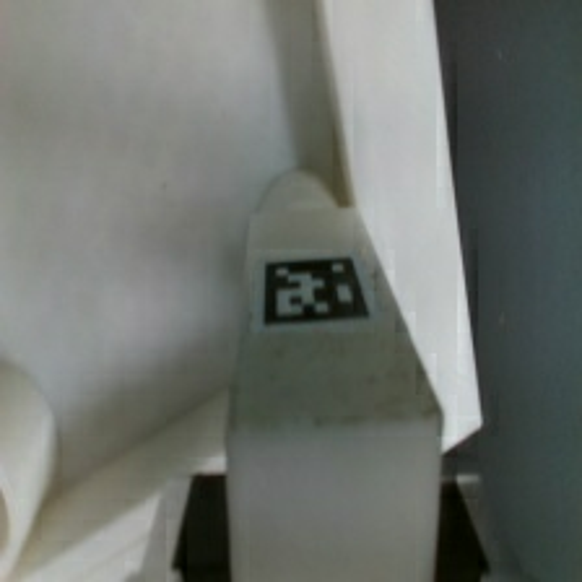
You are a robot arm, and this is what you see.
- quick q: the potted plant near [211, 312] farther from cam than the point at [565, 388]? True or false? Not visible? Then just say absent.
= absent
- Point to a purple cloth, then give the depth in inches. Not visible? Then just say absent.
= absent
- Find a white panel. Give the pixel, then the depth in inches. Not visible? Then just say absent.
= [131, 209], 5in
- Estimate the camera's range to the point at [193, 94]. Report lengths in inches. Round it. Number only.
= 5
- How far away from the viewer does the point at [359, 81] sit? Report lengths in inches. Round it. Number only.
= 4
